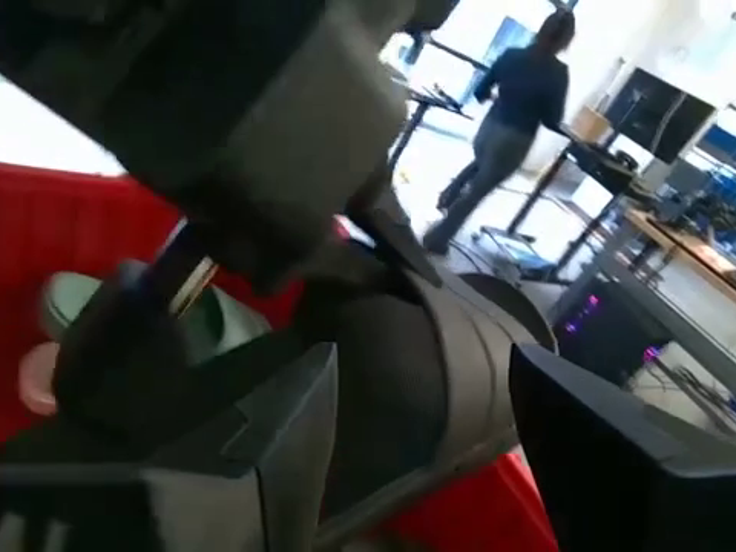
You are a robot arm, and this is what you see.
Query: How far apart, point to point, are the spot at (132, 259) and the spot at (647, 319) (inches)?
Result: About 115.4 inches.
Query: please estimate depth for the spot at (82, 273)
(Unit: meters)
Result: About 0.460 meters.
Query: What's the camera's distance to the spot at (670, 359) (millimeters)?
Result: About 2987 millimeters.
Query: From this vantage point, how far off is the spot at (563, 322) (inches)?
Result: About 116.9 inches.
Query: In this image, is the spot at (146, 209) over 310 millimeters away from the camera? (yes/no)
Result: Yes.
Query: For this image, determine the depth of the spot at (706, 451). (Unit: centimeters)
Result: About 6.0 centimeters.
